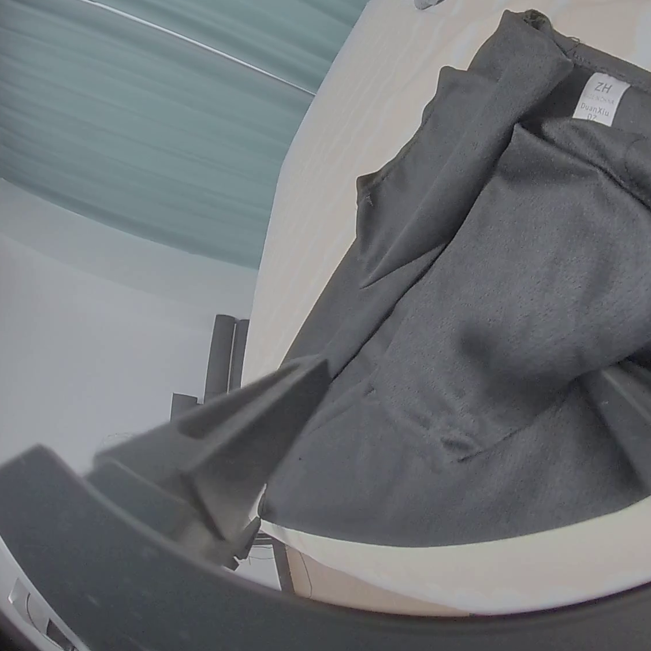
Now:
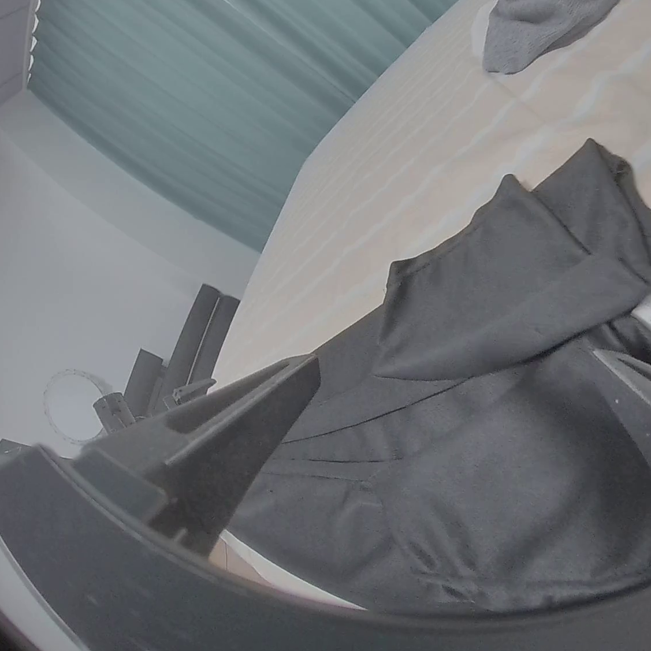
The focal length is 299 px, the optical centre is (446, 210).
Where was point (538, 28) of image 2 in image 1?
out of view
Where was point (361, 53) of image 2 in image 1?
[319, 48]
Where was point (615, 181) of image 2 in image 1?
[534, 28]
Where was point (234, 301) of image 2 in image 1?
[247, 321]
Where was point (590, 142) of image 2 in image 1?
[506, 13]
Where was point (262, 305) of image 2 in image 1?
[268, 301]
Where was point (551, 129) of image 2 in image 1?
[477, 22]
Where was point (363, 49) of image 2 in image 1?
[320, 44]
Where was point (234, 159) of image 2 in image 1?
[215, 184]
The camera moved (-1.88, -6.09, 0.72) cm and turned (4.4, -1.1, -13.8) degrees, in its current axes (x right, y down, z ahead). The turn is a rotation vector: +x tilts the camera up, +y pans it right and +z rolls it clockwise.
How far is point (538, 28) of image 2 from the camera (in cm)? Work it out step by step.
Same point in image 1: out of view, so can't triangulate
Estimated depth ≈ 27.5 cm
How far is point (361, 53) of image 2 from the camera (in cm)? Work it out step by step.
Same point in image 1: (319, 48)
Lens distortion: too large to triangulate
Estimated depth ≈ 141.1 cm
